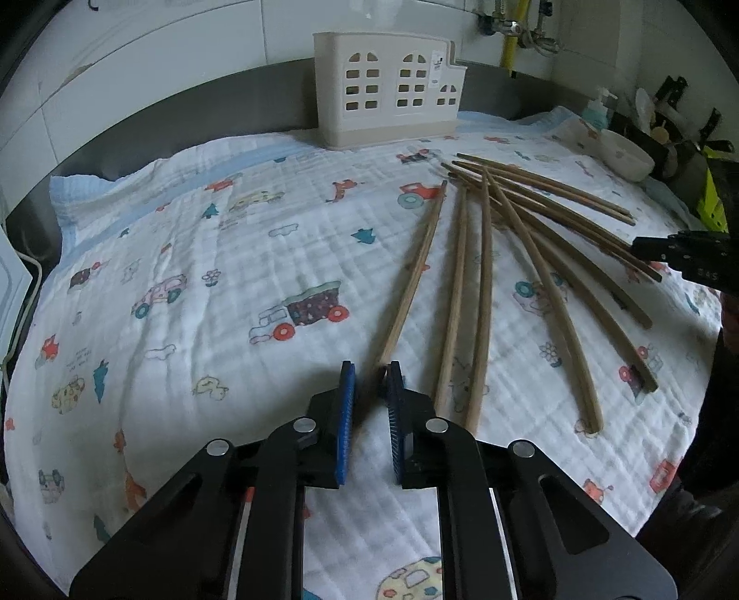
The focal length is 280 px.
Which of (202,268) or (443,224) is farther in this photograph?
(443,224)

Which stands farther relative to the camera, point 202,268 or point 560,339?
point 202,268

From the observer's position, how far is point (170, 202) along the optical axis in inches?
9.52

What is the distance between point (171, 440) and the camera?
0.328ft

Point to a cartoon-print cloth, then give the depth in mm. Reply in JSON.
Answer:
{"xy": [195, 259], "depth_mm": 179}

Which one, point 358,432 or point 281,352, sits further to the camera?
point 281,352

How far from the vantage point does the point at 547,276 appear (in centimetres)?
15.8

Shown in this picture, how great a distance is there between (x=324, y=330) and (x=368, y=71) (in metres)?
0.268

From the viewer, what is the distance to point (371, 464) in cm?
10.2

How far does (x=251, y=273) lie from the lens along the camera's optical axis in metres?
0.170

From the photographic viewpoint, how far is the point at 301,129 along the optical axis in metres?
0.317

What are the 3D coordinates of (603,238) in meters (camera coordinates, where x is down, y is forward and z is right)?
(-0.054, 0.190, 0.209)

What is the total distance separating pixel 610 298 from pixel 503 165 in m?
0.190

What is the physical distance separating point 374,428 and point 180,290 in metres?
0.152

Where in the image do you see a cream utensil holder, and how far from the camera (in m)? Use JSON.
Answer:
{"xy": [392, 111], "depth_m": 0.278}

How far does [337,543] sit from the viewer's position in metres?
0.080

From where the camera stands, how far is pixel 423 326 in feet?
0.478

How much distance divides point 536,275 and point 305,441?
0.169 metres

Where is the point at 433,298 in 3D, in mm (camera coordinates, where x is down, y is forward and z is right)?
(0, 157, 34)
